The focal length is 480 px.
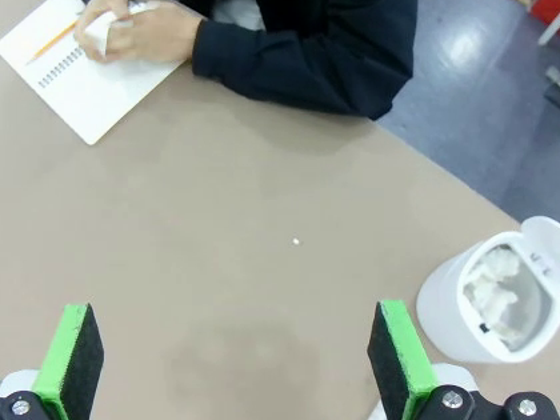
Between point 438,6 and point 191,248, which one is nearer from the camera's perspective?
point 191,248

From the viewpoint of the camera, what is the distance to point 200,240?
61.5 centimetres

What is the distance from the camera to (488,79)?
5.853 ft

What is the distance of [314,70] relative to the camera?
61.8 cm

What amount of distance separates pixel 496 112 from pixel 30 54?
163.8cm

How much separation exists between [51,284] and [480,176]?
149.0 centimetres

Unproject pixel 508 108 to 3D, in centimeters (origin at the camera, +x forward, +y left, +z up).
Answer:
(175.1, -90.4, 39.6)

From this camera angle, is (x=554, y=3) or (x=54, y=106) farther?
(x=554, y=3)

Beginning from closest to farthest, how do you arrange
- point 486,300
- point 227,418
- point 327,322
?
point 486,300, point 227,418, point 327,322

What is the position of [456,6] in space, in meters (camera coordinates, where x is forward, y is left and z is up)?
(1.886, -0.767, 0.879)

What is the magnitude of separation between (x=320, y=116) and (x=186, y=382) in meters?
0.399

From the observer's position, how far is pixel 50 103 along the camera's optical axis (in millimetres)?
656

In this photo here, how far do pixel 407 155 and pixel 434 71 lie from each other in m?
1.265

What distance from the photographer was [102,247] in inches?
23.78

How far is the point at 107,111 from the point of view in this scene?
65.7cm

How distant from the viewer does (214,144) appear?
65.3cm

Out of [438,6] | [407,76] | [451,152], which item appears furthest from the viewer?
[438,6]

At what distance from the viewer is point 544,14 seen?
73.27 inches

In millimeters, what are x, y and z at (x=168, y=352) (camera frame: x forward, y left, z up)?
(573, 137, -176)

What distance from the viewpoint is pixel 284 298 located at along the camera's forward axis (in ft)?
1.971

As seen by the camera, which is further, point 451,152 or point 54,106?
point 451,152

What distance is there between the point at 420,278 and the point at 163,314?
0.333 metres

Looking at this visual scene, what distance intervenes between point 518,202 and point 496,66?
0.591m
